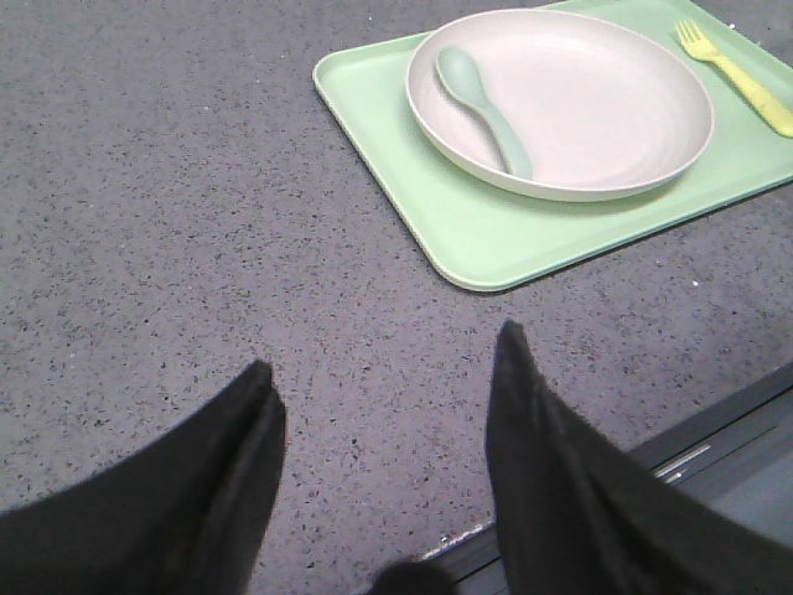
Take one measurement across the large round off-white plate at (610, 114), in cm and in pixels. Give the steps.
Actual size ≈ 21.7 cm
Edges: (406, 75), (710, 136)
Size in the image = √((710 - 406)² + (136 - 75)²) = 310 px
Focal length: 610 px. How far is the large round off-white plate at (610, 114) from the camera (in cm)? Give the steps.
Depth = focal length · actual size / size in the image = 610 · 21.7 / 310 = 42.7 cm
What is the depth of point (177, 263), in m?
0.370
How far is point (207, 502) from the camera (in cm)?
8.0
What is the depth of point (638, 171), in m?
0.430
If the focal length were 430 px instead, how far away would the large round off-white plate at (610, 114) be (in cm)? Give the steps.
Depth = focal length · actual size / size in the image = 430 · 21.7 / 310 = 30.1 cm
